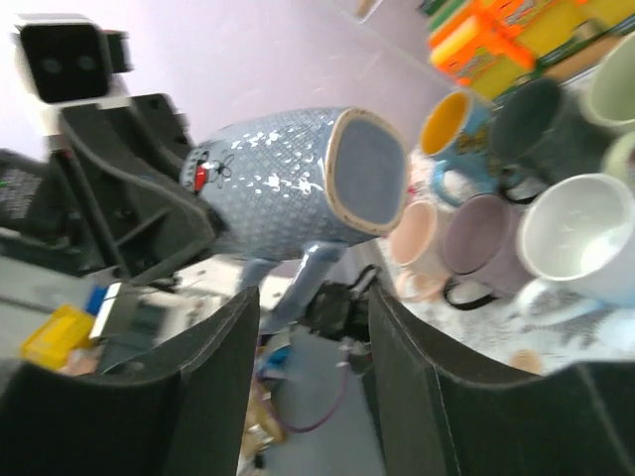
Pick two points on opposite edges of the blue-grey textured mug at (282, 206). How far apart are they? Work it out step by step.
Physical size ≈ 9.1 cm
Edge pixels: (216, 253), (394, 129)
Size in the image = √((394 − 216)² + (253 − 129)²) = 217 px
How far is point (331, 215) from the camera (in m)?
0.134
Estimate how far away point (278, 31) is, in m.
0.646
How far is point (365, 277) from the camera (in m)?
0.686
